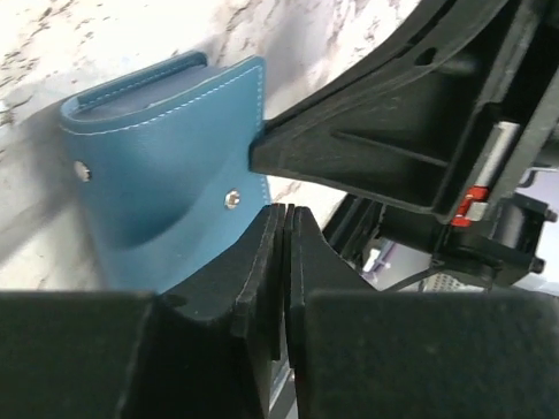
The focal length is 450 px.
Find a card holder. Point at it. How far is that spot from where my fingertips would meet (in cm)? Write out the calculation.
Where the fingertips would meet: at (287, 216), depth ≈ 14.9 cm
Card holder: at (160, 165), depth ≈ 13.8 cm
Forward = object depth − fingertip depth = 13.8 − 14.9 = -1.1 cm
Right of the fingertips ≈ -3.8 cm
Down from the fingertips ≈ -1.7 cm
Distance = √(forward² + right² + down²) = √((-1.1)² + (-3.8)² + (-1.7)²) = 4.3 cm
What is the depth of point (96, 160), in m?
0.126
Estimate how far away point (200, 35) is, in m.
0.178
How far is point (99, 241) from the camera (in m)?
0.145
